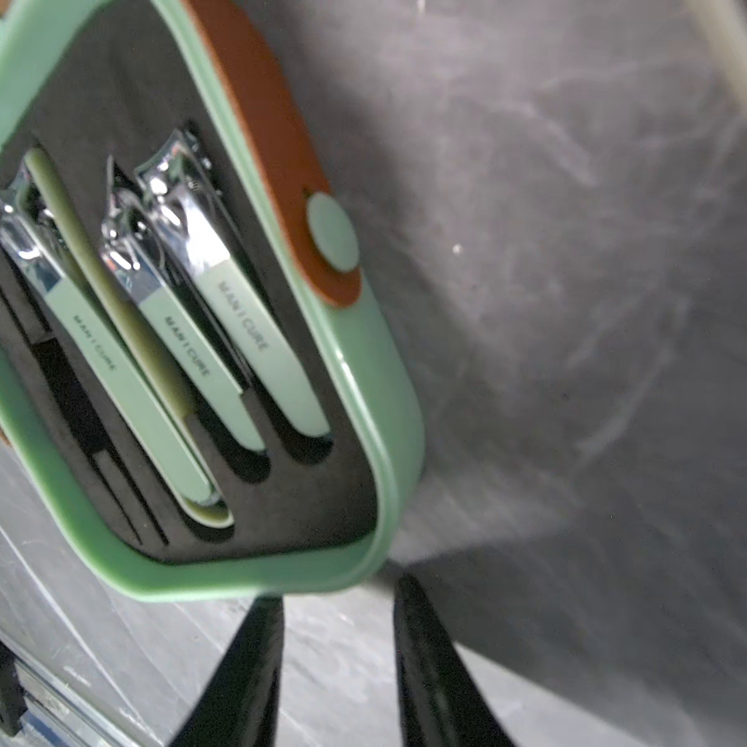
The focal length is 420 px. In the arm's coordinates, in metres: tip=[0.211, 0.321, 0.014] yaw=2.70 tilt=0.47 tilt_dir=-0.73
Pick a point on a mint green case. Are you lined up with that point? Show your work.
Mint green case: at (157, 568)
Going straight down, the gripper lands at: (334, 577)
Offset right in the image ≈ -0.047 m
Offset up in the image ≈ -0.007 m, ignoring height (the point only appears above the landing spot because of the viewpoint)
Image right, in the arm's axes = (cos(yaw), sin(yaw)) = (cos(2.70), sin(2.70)) = (-0.904, 0.427)
Image up, in the arm's axes = (-sin(yaw), cos(yaw)) = (-0.427, -0.904)
Move = offset right × image right + offset up × image up = -0.047 × (-0.904, 0.427) + (-0.007) × (-0.427, -0.904) = (0.045, -0.014) m
New position = tip + move = (0.211, 0.321) + (0.045, -0.014) = (0.256, 0.307) m
Length of the move = √(0.045² + (-0.014)²) = 0.047 m
Lined up (within 0.02 m)? 0.047 ≥ 0.02, so no
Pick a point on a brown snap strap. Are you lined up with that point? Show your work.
Brown snap strap: at (279, 163)
Going straight down, the gripper lands at: (334, 577)
Offset right in the image ≈ -0.005 m
Offset up in the image ≈ 0.085 m
Image right, in the arm's axes = (cos(yaw), sin(yaw)) = (cos(2.70), sin(2.70)) = (-0.904, 0.427)
Image up, in the arm's axes = (-sin(yaw), cos(yaw)) = (-0.427, -0.904)
Move = offset right × image right + offset up × image up = -0.005 × (-0.904, 0.427) + 0.085 × (-0.427, -0.904) = (-0.032, -0.079) m
New position = tip + move = (0.211, 0.321) + (-0.032, -0.079) = (0.179, 0.242) m
Length of the move = √((-0.032)² + (-0.079)²) = 0.085 m
Lined up (within 0.02 m)? 0.085 ≥ 0.02, so no
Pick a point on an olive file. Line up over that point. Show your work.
Olive file: at (111, 309)
Going straight down, the gripper lands at: (334, 577)
Offset right in the image ≈ -0.043 m
Offset up in the image ≈ 0.061 m
Image right, in the arm's axes = (cos(yaw), sin(yaw)) = (cos(2.70), sin(2.70)) = (-0.904, 0.427)
Image up, in the arm's axes = (-sin(yaw), cos(yaw)) = (-0.427, -0.904)
Move = offset right × image right + offset up × image up = -0.043 × (-0.904, 0.427) + 0.061 × (-0.427, -0.904) = (0.013, -0.074) m
New position = tip + move = (0.211, 0.321) + (0.013, -0.074) = (0.224, 0.247) m
Length of the move = √(0.013² + (-0.074)²) = 0.075 m
Lined up before moving (within 0.02 m)? 0.075 ≥ 0.02, so no
